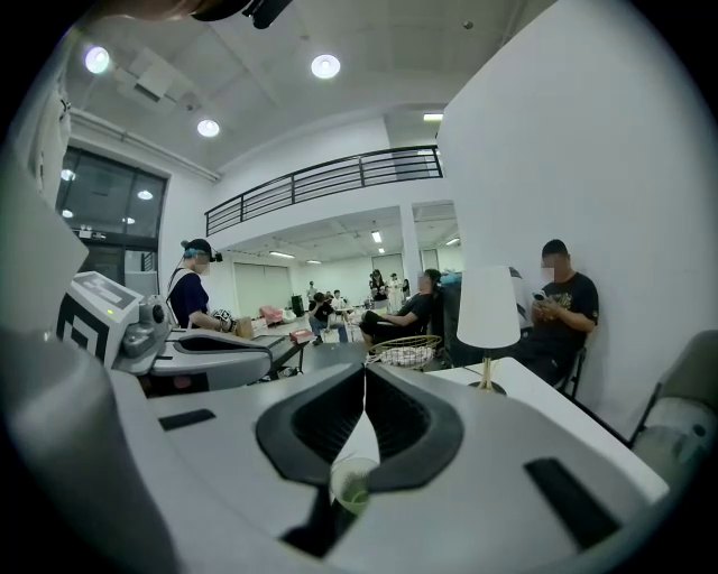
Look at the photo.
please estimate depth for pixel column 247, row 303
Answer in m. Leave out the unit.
5.15
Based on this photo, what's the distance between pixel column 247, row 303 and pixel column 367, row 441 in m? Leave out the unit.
6.31
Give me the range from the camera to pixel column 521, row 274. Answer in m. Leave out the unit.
1.25
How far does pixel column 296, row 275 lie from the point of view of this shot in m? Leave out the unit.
6.87
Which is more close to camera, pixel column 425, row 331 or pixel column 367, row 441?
pixel column 367, row 441
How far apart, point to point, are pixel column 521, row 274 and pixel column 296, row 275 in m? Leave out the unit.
7.09
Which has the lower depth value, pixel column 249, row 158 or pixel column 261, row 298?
pixel column 249, row 158
